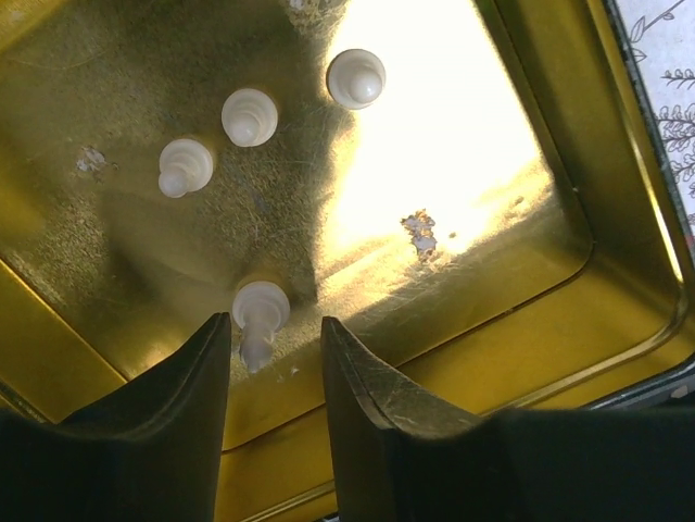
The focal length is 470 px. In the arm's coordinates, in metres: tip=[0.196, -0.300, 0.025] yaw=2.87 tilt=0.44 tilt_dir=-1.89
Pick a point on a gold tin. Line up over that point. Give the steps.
Gold tin: pixel (517, 315)
Where the gripper would land: (277, 303)
Offset right in the picture ≈ 0.083 m
Offset up in the picture ≈ -0.004 m
Picture right, in the arm's axes = (cos(yaw), sin(yaw)) = (cos(2.87), sin(2.87)) = (-0.963, 0.268)
Picture up, in the arm's axes = (-sin(yaw), cos(yaw)) = (-0.268, -0.963)
Move = offset right × picture right + offset up × picture up = 0.083 × (-0.963, 0.268) + (-0.004) × (-0.268, -0.963) = (-0.079, 0.026) m
Target = tip + move = (0.196, -0.300) + (-0.079, 0.026) = (0.117, -0.274) m
Distance to move = √((-0.079)² + 0.026²) = 0.083 m
Already lined up (within 0.02 m)? 0.083 ≥ 0.02, so no
